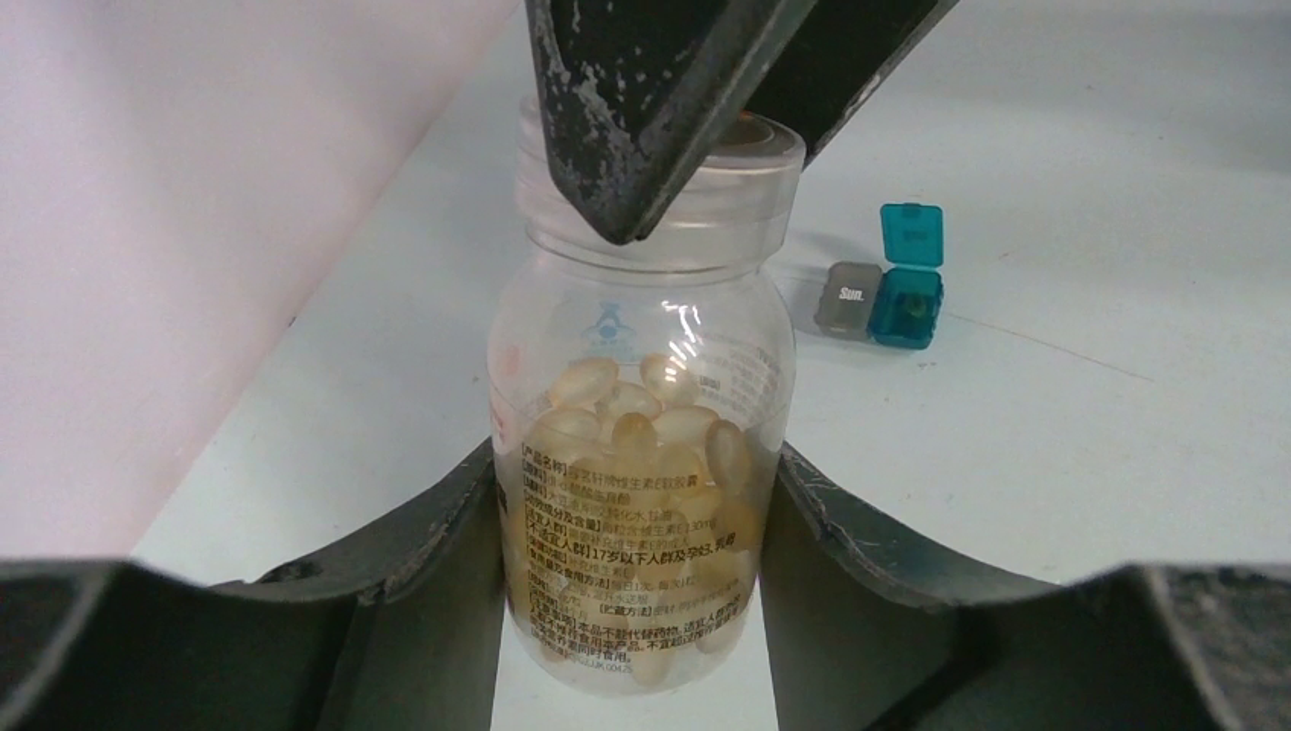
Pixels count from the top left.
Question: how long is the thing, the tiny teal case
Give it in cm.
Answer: Approximately 7.1 cm

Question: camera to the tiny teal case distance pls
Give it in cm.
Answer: Approximately 32.9 cm

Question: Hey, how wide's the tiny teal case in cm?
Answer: Approximately 2.7 cm

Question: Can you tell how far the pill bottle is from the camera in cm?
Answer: Approximately 9.4 cm

